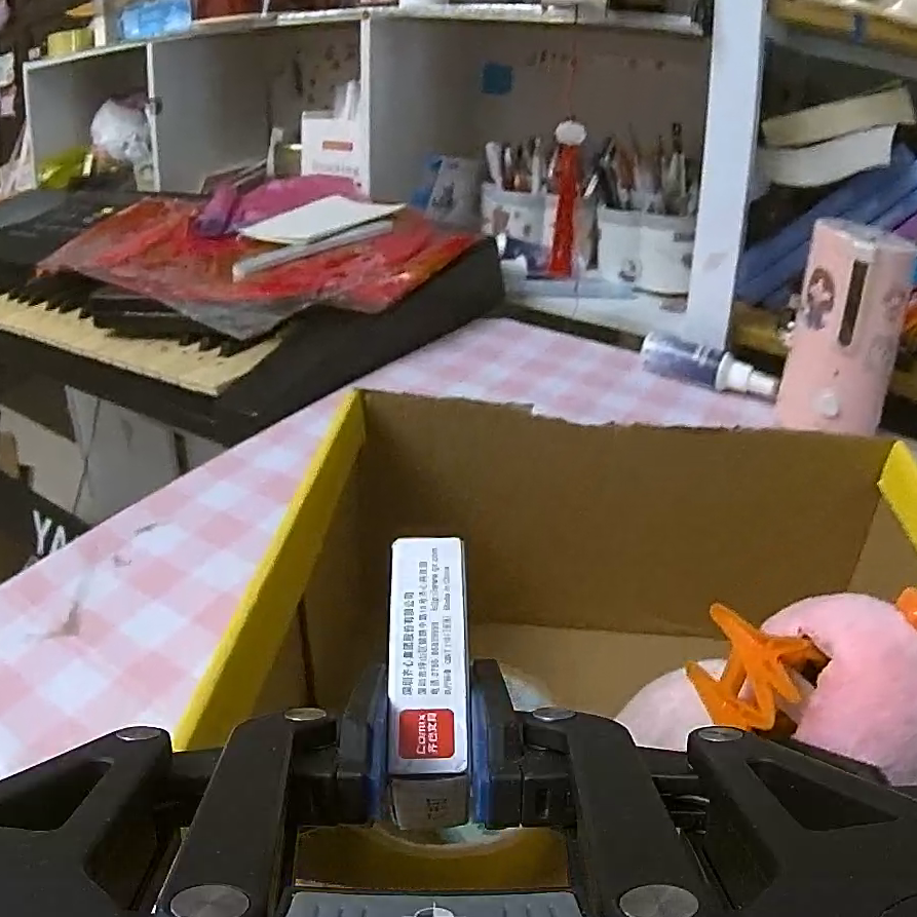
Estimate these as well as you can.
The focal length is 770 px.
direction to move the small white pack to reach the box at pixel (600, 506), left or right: right
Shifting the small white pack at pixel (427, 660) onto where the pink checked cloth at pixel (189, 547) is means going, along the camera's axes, 138 millimetres left, 0 millimetres up and 277 millimetres forward.
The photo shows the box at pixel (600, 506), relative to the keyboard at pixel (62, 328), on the right.
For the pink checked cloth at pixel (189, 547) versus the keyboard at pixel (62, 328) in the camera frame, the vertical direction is down.
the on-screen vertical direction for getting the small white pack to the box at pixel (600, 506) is up
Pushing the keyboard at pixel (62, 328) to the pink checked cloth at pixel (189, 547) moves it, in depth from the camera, closer
